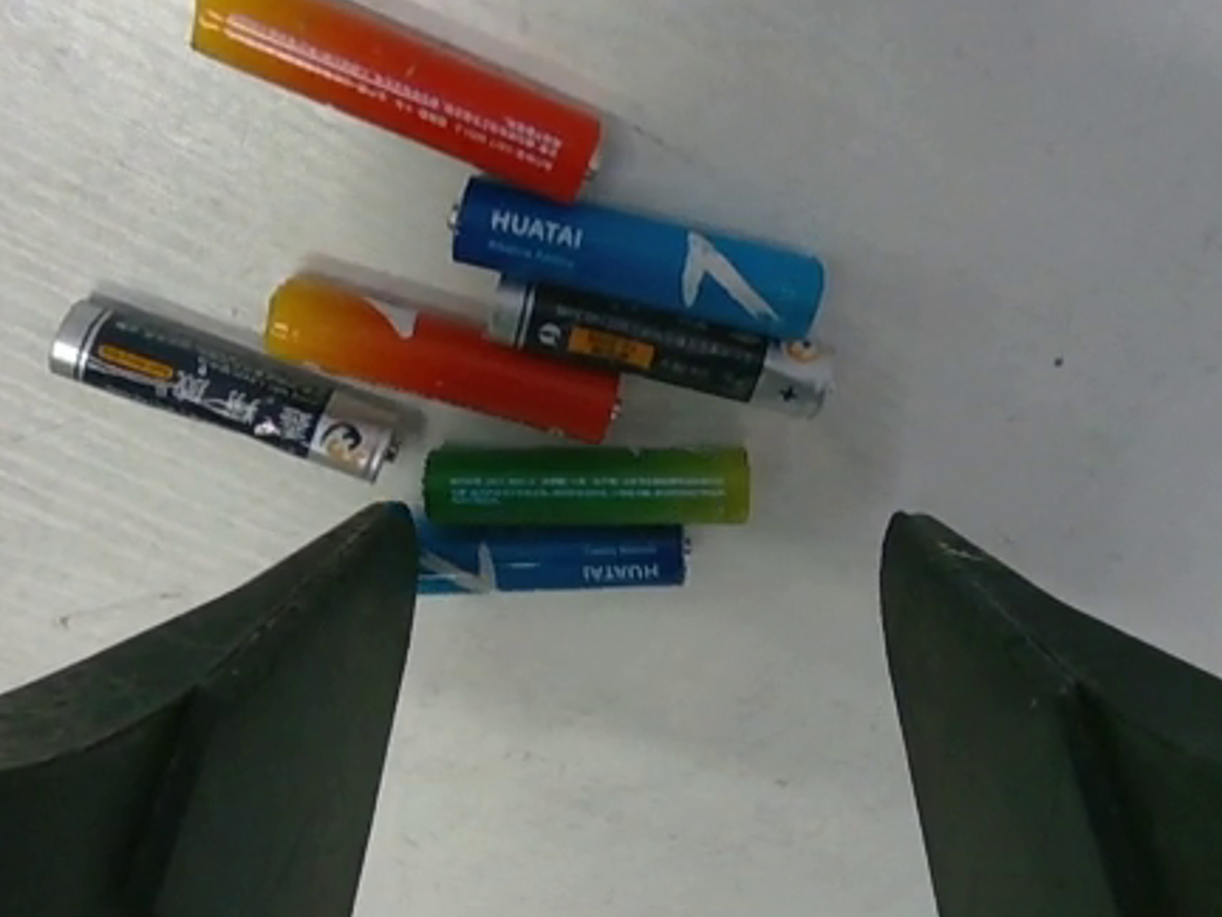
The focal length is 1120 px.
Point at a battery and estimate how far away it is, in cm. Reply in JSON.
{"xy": [321, 46], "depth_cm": 11.4}
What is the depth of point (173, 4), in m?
0.121
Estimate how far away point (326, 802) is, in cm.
11.3
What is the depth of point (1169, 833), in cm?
6.7
